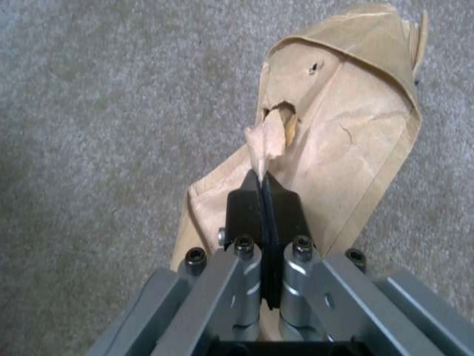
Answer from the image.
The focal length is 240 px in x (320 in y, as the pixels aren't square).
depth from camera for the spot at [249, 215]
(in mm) 112 millimeters.
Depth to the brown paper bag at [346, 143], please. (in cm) 14.4 centimeters.
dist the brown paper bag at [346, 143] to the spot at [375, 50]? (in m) 0.046 meters.
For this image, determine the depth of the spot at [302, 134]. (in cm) 14.7 centimeters.
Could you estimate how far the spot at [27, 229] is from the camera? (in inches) 7.1 inches.
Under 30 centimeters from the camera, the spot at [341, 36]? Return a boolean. True
